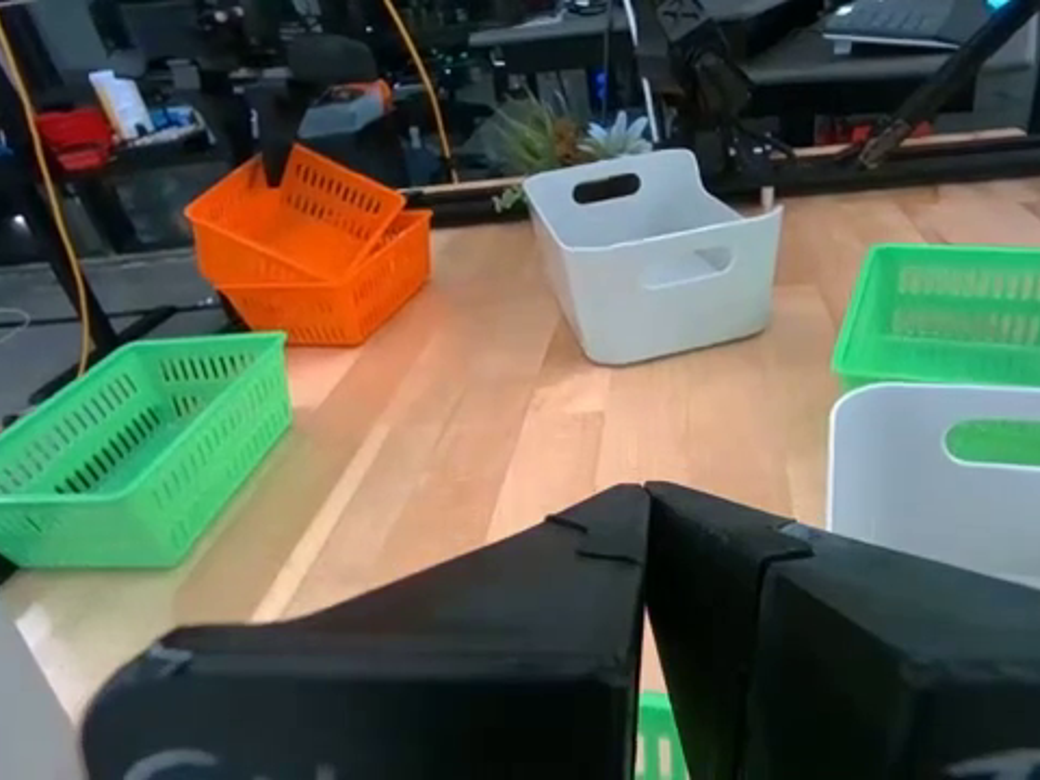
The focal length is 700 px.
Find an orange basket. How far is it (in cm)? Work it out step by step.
Location: (287, 235)
Endpoints: (189, 220), (401, 208)
Size in pixels = √((401 - 189)² + (220 - 208)²) = 212 px
Physical size ≈ 16.2 cm
Distance = focal length × physical size / size in pixels = 700 × 16.2 / 212 = 53.5 cm
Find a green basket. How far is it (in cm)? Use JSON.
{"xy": [50, 512], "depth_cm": 31.9}
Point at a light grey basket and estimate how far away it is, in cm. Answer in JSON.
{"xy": [657, 258], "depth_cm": 41.6}
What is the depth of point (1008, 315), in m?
0.403
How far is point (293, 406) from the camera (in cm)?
46.9
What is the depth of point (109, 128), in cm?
220.6
